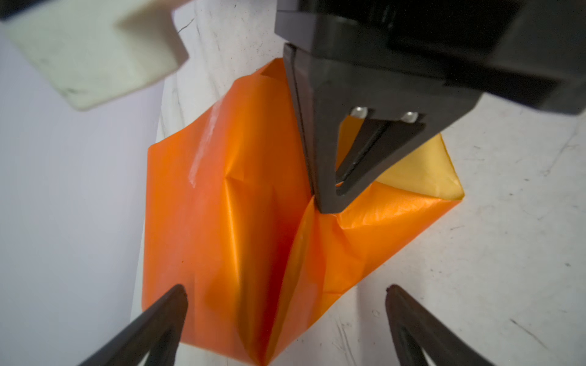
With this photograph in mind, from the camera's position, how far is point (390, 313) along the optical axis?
0.092 m

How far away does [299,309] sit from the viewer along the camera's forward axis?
0.103m

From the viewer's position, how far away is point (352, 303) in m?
0.142

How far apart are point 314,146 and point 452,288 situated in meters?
0.107

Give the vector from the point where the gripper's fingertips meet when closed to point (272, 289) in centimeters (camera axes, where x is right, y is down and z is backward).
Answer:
(-0.8, -0.3, 0.0)

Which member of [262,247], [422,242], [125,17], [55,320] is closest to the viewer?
[125,17]

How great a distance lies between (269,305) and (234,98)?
0.102 metres

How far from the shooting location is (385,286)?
131 millimetres

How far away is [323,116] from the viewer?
68 mm

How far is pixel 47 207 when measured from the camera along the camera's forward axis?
0.308 metres

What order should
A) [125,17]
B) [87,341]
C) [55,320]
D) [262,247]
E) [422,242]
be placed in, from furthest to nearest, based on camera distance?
[87,341] → [55,320] → [422,242] → [262,247] → [125,17]

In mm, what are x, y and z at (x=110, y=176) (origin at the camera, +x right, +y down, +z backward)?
(-315, -9, -362)

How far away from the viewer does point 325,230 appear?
0.123 m

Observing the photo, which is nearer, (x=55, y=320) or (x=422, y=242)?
(x=422, y=242)

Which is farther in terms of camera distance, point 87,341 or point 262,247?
point 87,341

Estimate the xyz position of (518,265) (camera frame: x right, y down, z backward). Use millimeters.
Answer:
(109, 37, -97)

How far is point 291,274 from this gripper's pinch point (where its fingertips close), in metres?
0.010

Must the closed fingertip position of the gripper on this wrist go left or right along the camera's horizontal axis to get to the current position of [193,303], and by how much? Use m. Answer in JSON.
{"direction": "left", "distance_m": 0.049}

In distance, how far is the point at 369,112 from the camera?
0.235 feet

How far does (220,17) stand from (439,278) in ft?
1.275

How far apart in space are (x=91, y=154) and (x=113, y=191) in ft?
0.217

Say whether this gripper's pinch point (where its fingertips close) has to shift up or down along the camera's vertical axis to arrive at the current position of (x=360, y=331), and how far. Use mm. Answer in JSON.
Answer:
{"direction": "down", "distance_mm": 43}

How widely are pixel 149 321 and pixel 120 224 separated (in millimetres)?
394

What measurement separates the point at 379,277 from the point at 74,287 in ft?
1.500

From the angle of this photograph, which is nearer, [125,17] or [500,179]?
[125,17]

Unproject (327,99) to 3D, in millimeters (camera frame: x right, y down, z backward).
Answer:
(12, -24, -63)

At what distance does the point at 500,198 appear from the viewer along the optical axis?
104mm
